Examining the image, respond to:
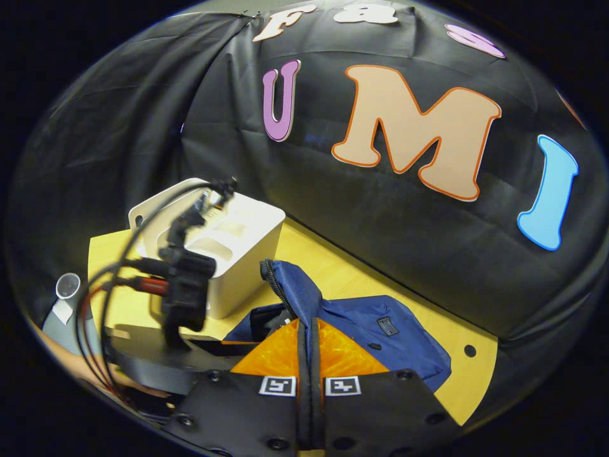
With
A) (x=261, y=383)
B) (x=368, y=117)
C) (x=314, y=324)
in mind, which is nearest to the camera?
(x=261, y=383)

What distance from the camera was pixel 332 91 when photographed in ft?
1.310

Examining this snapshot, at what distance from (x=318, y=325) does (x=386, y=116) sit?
18.26 inches

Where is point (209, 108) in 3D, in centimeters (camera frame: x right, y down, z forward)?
(-38.4, -54.5, 61.7)

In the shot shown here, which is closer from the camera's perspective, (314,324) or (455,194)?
(314,324)

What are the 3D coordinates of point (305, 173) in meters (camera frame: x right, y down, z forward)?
(0.002, -0.192, 0.608)

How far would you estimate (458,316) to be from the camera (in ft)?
1.462

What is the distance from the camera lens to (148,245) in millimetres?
397

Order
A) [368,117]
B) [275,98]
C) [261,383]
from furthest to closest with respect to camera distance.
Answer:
1. [275,98]
2. [368,117]
3. [261,383]

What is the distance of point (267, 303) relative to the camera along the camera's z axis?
41.4cm

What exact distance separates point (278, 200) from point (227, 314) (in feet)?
1.644

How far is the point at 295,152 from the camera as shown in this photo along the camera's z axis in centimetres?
57.8

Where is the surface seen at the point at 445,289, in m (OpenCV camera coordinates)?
(0.404, 0.199, 0.460)

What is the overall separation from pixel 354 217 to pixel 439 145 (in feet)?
1.084

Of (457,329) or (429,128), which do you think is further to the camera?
(457,329)

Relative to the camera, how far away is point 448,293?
45.6 cm

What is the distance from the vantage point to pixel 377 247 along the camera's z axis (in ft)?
1.887

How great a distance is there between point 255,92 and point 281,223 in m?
0.493

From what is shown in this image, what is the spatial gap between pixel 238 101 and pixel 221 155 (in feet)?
0.927

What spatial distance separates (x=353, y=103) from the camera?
39.2 centimetres

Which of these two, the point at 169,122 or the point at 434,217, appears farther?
the point at 169,122

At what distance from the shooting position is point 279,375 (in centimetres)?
7.3

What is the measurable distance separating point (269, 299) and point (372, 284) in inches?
12.51
